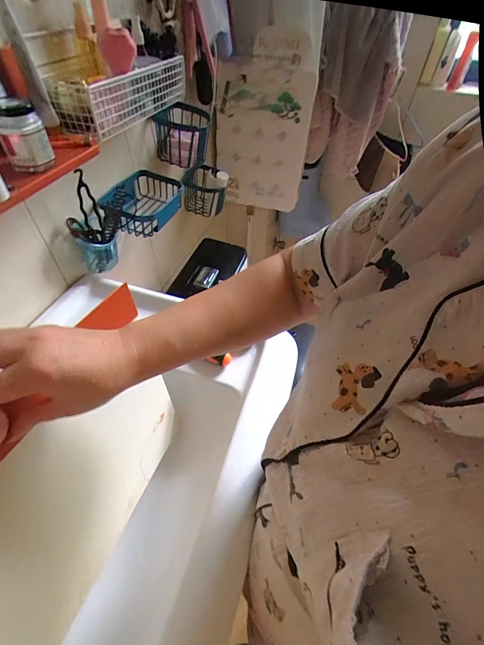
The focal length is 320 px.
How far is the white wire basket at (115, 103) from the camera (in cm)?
56.0
